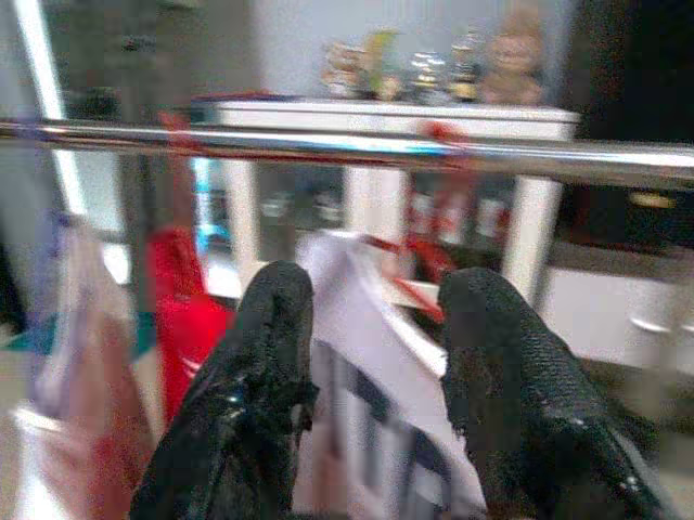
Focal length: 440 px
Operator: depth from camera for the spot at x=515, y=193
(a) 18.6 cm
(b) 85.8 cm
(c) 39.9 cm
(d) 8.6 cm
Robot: (b) 85.8 cm
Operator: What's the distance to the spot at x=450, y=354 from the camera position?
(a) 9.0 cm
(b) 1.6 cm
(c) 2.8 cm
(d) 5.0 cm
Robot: (a) 9.0 cm
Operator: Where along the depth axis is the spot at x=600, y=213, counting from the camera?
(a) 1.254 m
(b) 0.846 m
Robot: (b) 0.846 m
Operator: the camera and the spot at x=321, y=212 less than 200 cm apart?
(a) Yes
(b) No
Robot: (a) Yes
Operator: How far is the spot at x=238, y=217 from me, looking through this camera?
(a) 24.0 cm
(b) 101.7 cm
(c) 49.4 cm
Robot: (b) 101.7 cm
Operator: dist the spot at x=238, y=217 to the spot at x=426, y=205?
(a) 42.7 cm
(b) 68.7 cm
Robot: (a) 42.7 cm
